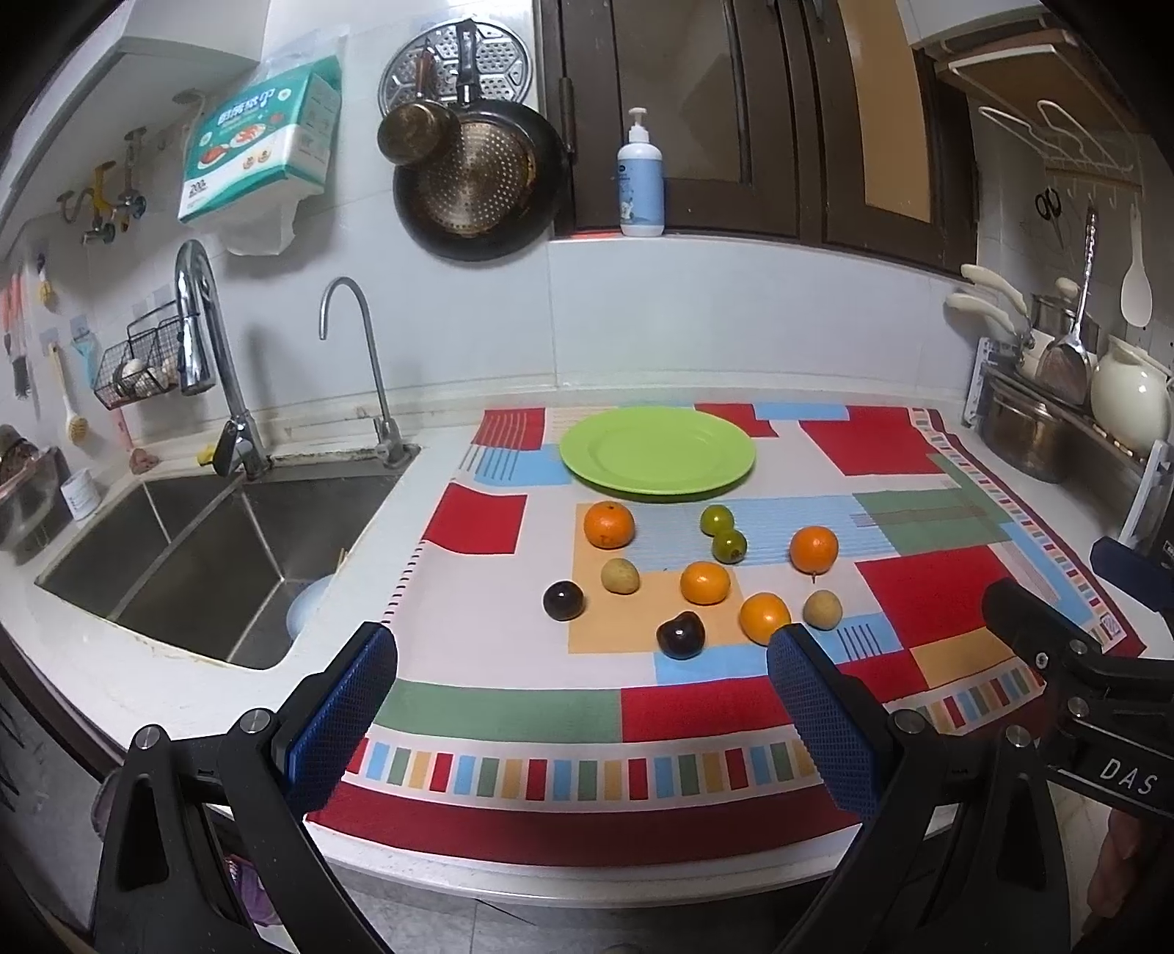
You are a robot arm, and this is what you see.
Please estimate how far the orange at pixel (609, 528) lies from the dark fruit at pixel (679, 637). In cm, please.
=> around 12.0cm
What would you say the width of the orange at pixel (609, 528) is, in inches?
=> around 1.6in
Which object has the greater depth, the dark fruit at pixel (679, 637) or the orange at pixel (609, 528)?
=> the orange
